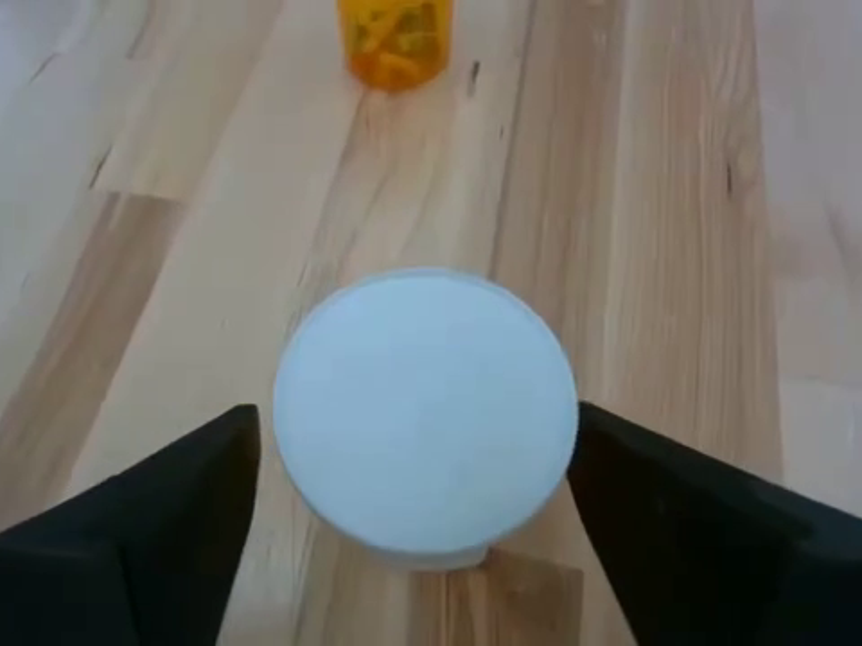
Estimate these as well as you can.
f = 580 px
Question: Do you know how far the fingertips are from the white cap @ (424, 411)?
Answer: approximately 28 millimeters

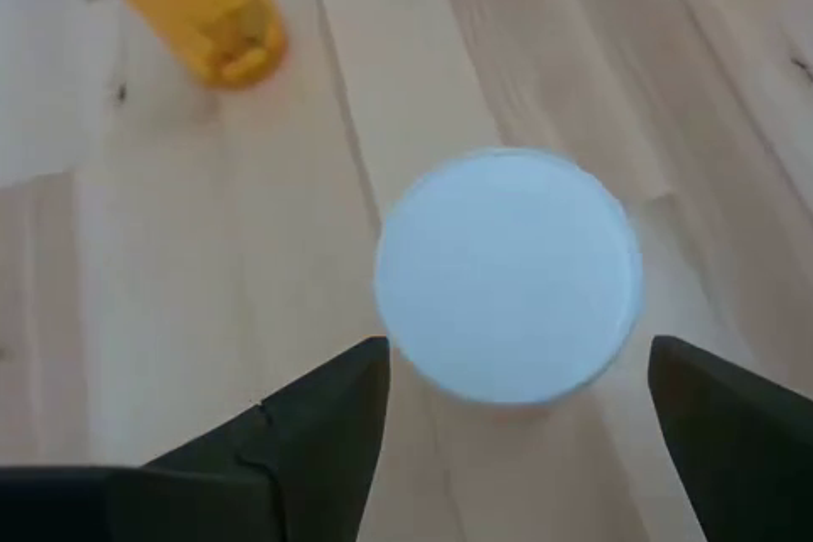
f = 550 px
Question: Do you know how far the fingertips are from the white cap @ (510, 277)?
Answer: approximately 27 millimeters

